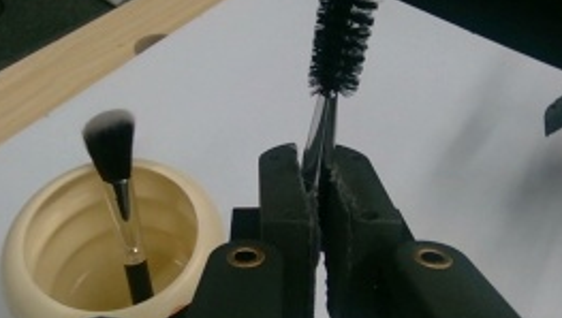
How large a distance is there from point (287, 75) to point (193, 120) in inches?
4.34

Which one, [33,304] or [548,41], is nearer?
[33,304]

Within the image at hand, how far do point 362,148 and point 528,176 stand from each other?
0.150m

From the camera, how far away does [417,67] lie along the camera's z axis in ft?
1.612

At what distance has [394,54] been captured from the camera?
500mm

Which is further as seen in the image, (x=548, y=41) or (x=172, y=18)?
(x=548, y=41)

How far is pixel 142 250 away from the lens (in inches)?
9.35

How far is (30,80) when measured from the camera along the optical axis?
0.433m

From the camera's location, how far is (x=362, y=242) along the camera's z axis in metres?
0.080

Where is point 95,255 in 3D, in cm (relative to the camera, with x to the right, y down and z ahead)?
(-11.4, 5.9, 28.1)

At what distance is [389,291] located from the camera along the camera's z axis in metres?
0.075

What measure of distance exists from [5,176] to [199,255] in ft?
0.700

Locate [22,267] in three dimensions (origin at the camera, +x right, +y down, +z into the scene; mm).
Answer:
(-111, 47, 196)

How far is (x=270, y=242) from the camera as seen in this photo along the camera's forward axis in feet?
0.266

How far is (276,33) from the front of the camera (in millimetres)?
497

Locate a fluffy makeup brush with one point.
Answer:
(110, 146)

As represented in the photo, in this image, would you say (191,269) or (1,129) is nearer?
(191,269)

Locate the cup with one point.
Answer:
[35, 267]

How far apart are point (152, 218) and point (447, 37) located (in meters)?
0.416
